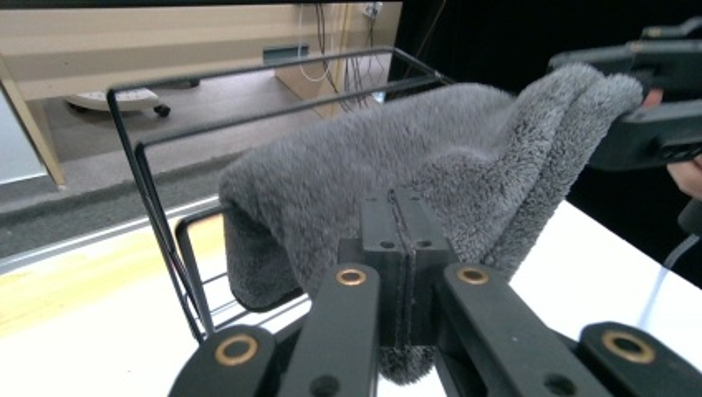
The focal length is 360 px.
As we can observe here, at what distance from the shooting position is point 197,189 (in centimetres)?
136.5

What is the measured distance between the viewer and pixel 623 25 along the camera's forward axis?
1.074 metres

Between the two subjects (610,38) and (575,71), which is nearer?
(575,71)

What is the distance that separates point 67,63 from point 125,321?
1.090 metres

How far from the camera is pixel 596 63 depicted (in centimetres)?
17.0

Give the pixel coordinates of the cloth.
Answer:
[398,149]

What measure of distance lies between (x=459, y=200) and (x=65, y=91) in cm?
139.1

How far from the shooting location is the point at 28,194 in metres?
1.193

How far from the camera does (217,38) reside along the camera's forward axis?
1.285 metres

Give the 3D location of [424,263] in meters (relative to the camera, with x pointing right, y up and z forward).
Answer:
(0.016, -0.015, 0.079)

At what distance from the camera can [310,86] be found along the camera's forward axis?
185.3 centimetres

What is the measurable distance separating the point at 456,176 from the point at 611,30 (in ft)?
4.444

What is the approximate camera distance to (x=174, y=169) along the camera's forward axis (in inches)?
55.56

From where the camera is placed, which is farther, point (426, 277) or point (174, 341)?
point (174, 341)

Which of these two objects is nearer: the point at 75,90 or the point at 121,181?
the point at 75,90

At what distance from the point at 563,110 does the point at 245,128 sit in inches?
66.88

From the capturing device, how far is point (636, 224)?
1164mm

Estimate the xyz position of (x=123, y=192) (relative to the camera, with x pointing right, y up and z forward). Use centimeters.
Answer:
(-81.7, 1.8, 128.5)
